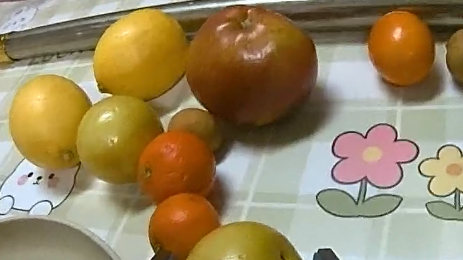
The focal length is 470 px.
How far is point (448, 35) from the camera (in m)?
0.25
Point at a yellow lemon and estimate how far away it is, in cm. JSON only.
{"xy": [47, 110], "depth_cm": 25.3}
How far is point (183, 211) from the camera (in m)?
0.19
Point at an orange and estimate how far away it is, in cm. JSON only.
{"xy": [400, 39], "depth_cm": 22.2}
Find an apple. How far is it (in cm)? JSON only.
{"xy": [250, 65], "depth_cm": 22.1}
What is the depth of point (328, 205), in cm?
20.7
